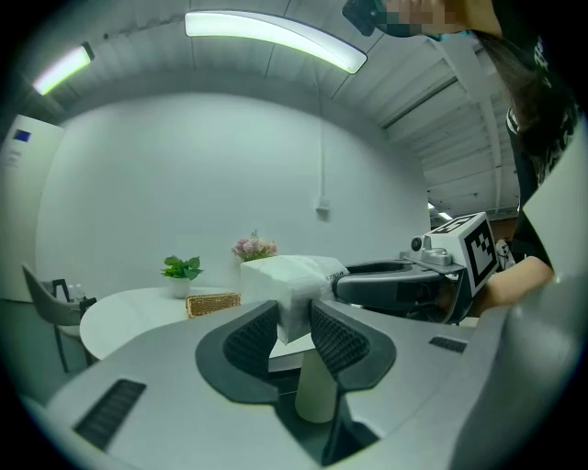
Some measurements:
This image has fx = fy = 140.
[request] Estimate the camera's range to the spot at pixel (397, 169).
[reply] 1.441 m
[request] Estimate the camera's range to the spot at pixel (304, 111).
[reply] 1.043 m
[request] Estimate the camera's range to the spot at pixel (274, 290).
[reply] 0.106 m
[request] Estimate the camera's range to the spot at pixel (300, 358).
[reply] 0.307 m
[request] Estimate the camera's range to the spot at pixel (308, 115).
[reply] 1.051 m
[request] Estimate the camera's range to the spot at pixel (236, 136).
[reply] 0.844 m
